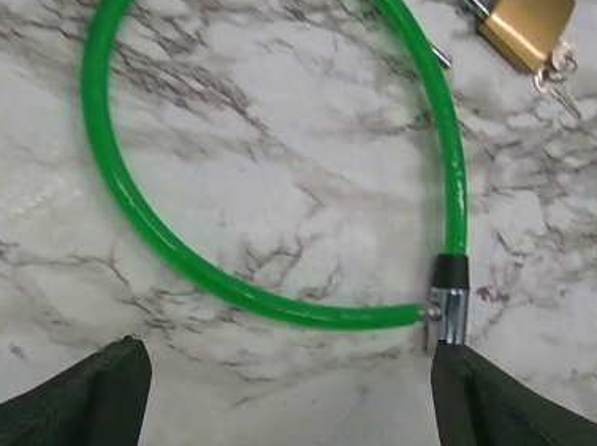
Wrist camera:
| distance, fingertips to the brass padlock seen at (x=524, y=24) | 29.8 cm. |
